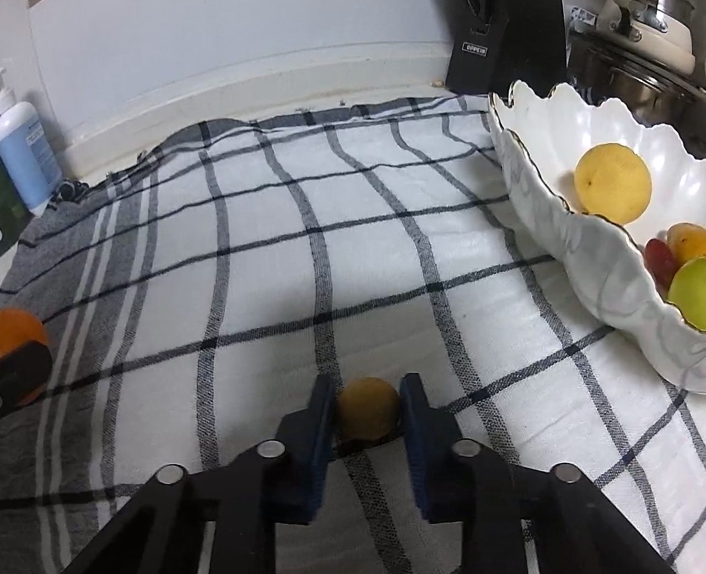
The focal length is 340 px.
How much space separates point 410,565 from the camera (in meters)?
0.084

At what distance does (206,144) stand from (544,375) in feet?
1.074

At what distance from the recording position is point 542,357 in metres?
0.134

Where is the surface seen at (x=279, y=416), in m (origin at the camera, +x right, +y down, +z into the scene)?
(-0.029, 0.050, 0.124)

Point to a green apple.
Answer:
(704, 296)

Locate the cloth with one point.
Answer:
(307, 258)

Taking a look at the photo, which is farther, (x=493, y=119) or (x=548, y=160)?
(x=548, y=160)

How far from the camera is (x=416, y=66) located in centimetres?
38.2

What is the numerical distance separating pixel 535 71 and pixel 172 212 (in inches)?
16.97

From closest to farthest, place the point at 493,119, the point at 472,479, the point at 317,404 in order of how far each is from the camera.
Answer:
the point at 472,479, the point at 317,404, the point at 493,119

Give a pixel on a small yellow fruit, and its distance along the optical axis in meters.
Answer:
(367,408), 0.109 meters

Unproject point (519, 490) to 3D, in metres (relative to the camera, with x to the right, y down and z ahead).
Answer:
(0.039, 0.048, 0.063)

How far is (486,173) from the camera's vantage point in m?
0.235

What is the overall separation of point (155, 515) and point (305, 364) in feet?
0.302

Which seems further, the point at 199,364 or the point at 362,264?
the point at 362,264

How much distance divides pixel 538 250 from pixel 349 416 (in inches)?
5.71

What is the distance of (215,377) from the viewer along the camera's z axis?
0.136 meters

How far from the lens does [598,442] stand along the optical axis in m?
0.103

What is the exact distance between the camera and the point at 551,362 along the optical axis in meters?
0.131

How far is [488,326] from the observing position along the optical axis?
0.481 ft

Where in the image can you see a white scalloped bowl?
(544,181)
